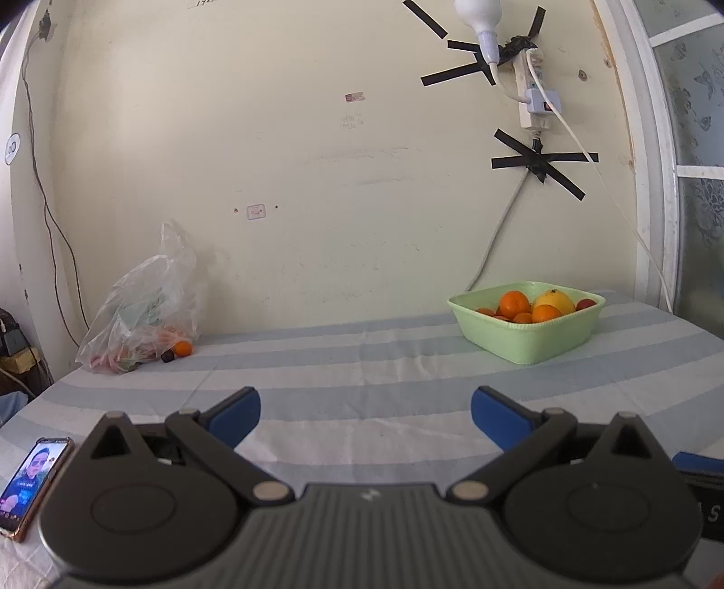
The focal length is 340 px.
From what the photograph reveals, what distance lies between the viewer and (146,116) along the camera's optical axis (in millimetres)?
478

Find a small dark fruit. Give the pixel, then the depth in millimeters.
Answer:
[167,356], 484 millimeters

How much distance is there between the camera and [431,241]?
0.55 meters

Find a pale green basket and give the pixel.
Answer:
(539, 344)

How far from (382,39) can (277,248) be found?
1.380 ft

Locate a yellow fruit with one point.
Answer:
(556, 300)

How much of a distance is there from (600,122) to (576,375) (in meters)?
0.52

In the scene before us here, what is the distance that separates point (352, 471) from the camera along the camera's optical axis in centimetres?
23.1

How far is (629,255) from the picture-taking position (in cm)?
54.0

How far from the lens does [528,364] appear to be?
33.8 cm

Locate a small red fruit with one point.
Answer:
(587, 303)

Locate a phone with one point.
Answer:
(31, 485)

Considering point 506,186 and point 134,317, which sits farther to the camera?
point 506,186

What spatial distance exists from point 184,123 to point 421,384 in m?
0.61

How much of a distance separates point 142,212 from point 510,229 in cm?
70.3

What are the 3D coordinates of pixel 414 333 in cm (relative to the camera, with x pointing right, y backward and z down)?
(6.3, -48.7, 3.2)

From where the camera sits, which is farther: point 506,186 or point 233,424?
point 506,186

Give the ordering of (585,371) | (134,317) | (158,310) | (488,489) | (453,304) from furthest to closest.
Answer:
(158,310)
(134,317)
(453,304)
(585,371)
(488,489)

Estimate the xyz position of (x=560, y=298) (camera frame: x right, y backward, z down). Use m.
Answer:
(0.233, -0.366, -0.015)

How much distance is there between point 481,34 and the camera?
0.37 metres

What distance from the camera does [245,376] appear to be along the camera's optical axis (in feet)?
1.32

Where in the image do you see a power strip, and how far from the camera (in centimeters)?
[534, 95], 40.0 centimeters

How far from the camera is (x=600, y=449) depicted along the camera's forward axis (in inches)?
2.53
